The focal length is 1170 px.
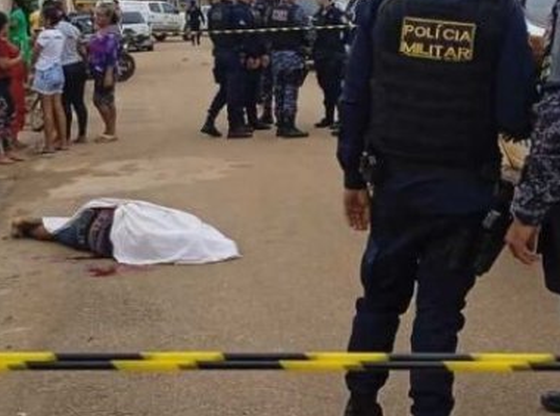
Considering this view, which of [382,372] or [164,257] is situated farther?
[164,257]

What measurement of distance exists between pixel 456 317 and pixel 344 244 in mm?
3948

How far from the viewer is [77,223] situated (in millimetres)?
7905

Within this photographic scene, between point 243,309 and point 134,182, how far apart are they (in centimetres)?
482

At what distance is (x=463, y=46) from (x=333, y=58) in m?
10.8

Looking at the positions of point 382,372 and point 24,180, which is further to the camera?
point 24,180

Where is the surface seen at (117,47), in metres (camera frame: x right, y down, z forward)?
(-1.93, -1.89, 13.89)

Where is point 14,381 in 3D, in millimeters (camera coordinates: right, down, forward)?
(-1173, 764, 5175)

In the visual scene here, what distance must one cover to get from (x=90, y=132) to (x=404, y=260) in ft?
39.2

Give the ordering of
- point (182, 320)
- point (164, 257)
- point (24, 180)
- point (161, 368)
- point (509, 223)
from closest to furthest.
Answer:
point (161, 368) → point (509, 223) → point (182, 320) → point (164, 257) → point (24, 180)

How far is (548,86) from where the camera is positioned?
11.3 ft

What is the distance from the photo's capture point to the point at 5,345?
580 centimetres

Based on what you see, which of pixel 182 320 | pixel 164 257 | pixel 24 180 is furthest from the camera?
pixel 24 180

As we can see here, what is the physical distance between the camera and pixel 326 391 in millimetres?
4884

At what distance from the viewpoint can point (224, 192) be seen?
1009 centimetres

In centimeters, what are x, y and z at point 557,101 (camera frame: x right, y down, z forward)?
(81, -31, 342)

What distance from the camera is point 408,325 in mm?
6025

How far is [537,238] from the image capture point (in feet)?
11.8

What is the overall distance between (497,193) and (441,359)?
92 centimetres

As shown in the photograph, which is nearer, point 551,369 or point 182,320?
point 551,369

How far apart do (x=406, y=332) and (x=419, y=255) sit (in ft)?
6.49

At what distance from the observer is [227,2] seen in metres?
13.9

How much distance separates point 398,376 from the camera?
5025 mm
